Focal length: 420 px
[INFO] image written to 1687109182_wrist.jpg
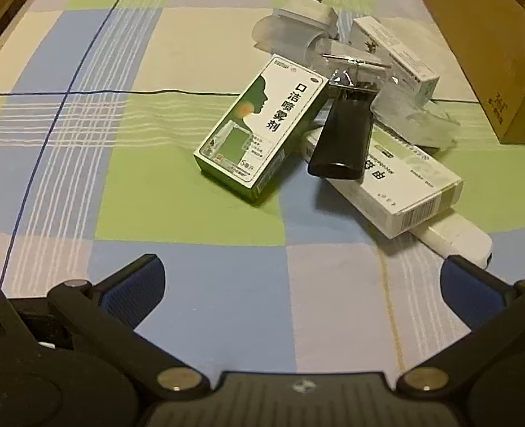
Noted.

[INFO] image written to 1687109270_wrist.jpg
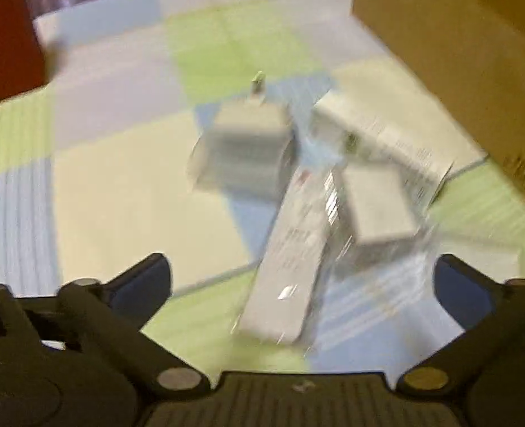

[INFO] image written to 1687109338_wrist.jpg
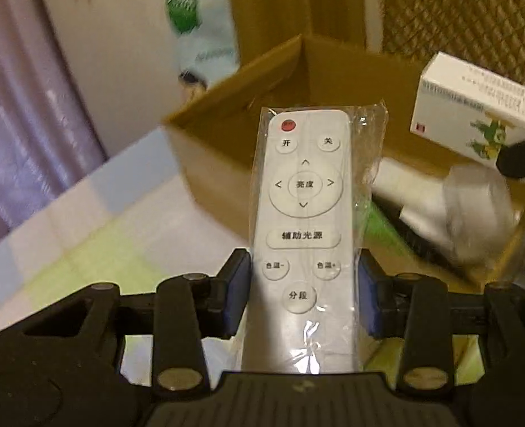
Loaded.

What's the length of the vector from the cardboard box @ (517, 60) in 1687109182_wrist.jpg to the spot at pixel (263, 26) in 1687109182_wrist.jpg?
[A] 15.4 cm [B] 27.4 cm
[B]
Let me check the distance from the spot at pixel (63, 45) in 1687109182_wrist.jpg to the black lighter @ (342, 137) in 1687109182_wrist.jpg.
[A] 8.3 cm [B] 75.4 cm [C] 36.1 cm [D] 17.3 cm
[C]
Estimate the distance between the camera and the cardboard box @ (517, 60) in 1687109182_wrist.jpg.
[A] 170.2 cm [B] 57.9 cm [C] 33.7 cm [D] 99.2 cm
[C]
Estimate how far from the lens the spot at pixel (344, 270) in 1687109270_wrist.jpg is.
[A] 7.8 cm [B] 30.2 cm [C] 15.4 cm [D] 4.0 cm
[B]
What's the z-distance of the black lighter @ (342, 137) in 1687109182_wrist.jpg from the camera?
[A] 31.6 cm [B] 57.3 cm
[A]
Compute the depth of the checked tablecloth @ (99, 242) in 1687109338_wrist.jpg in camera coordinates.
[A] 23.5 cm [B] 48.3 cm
[B]
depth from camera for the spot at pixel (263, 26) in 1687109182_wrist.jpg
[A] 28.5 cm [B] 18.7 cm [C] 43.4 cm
[C]
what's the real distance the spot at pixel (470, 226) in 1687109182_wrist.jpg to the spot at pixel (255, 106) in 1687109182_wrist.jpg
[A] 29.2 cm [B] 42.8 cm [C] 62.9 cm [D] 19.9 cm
[D]
